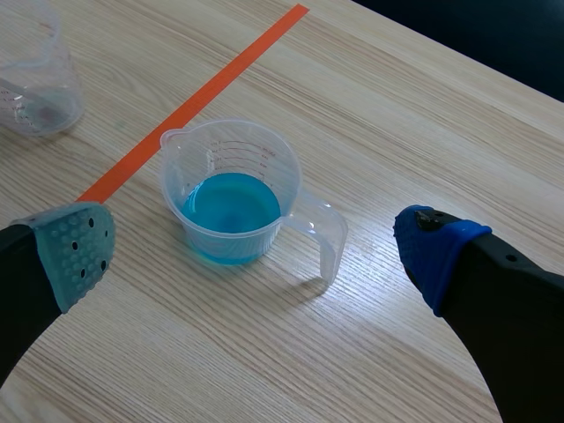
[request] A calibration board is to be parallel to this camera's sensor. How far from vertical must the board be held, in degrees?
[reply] 61°.
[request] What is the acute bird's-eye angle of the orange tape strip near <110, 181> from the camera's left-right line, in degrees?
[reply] 58°.
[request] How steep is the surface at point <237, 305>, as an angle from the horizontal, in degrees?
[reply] 0°.
